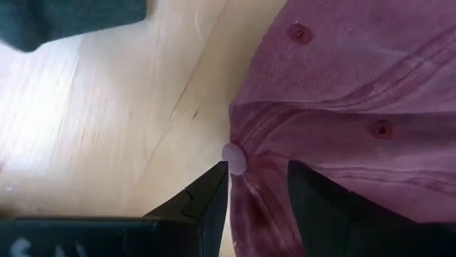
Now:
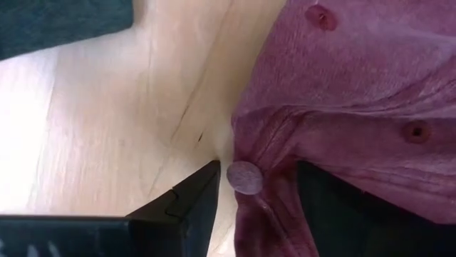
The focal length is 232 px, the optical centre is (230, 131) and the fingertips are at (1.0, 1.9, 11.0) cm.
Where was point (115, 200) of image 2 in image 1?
[122, 162]
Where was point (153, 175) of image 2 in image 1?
[154, 143]
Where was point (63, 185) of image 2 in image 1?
[79, 147]
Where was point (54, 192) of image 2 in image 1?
[71, 152]
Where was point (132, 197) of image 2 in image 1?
[135, 161]
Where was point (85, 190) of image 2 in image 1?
[97, 151]
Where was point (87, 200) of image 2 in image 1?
[99, 160]
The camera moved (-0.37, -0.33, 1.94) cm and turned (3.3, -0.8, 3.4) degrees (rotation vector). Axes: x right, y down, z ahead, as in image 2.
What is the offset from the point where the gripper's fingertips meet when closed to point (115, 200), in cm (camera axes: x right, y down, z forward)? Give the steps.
In image 1: (122, 162)
Lens distortion: small
Without the rotation = (122, 162) rotated by (-3.3, 0.8, -3.4) degrees = (127, 182)
Shift in y = 182 - 200 = -18 px
Pixels from centre = 182 - 131 = 51 px
Depth = (focal length × move down - pixels from centre × move ahead) / shift = (232 × (-0.33) - 51 × 1.94) / (-18) = (-76.56 - 98.94) / (-18) = -175.5 / (-18) = 9.8 cm
Right of the camera = (x - centre x) × depth / focal length = (115 - 230) × 9.8 / 232 = -4.9 cm
Down from the camera = (y - centre y) × depth / focal length = (200 - 131) × 9.8 / 232 = 2.9 cm
From the fingertips = (right, down, depth) - fingertips = (-4.9, 2.9, 9.8) - (1.0, 1.9, 11.0) = (-5.9, 1.0, -1.2) cm
Would closing now pinch that exact spot? no
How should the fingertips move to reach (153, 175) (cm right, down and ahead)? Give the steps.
In image 1: (154, 143)
Lens distortion: small
Without the rotation = (154, 143) rotated by (-3.3, 0.8, -3.4) degrees = (158, 161)
Shift in y = 161 - 175 = -14 px
Pixels from centre = 161 - 131 = 30 px
Depth = (focal length × move down - pixels from centre × move ahead) / shift = (232 × (-0.33) - 30 × 1.94) / (-14) = (-76.56 - 58.2) / (-14) = -134.76 / (-14) = 9.6 cm
Right of the camera = (x - centre x) × depth / focal length = (153 - 230) × 9.6 / 232 = -3.2 cm
Down from the camera = (y - centre y) × depth / focal length = (175 - 131) × 9.6 / 232 = 1.8 cm
From the fingertips = (right, down, depth) - fingertips = (-3.2, 1.8, 9.6) - (1.0, 1.9, 11.0) = (-4.2, -0.1, -1.4) cm
Would closing now pinch that exact spot? maybe
